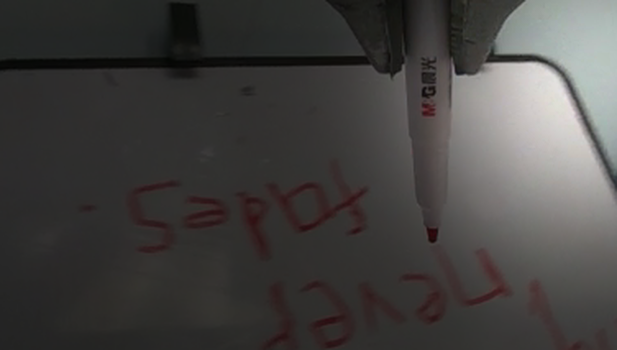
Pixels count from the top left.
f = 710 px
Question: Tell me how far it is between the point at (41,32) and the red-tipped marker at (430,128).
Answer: I'd say 23.4 cm.

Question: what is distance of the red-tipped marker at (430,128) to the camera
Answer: Estimated at 14.6 cm.

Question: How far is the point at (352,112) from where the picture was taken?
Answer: Depth: 33.2 cm.

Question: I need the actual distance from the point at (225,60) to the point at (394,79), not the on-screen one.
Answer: I get 8.2 cm.

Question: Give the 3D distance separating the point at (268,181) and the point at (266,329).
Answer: That's roughly 6.3 cm.

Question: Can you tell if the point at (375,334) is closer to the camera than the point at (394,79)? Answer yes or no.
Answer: yes

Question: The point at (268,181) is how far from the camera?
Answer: I'd say 30.5 cm.

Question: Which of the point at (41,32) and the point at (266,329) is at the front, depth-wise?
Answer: The point at (266,329) is in front.

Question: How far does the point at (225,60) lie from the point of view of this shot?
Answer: It's about 33.1 cm away.

